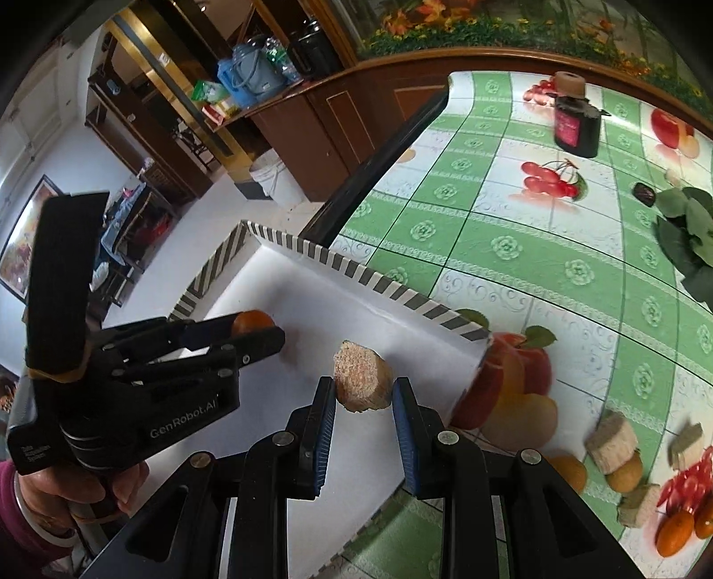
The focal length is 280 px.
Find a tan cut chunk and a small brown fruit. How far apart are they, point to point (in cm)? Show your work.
Tan cut chunk: pixel (362, 377), depth ~ 12.1 cm
Small brown fruit: pixel (570, 469), depth ~ 10.0 cm
Offset across the image ~ 12.9 cm
Depth offset = 12.1 - 10.0 = 2.1 cm
Total distance = sqrt(offset across the image**2 + depth offset**2) = sqrt(12.9**2 + 2.1**2) = 13.1 cm
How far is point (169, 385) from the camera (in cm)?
9.1
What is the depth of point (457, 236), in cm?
19.7
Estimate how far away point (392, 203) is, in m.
0.239
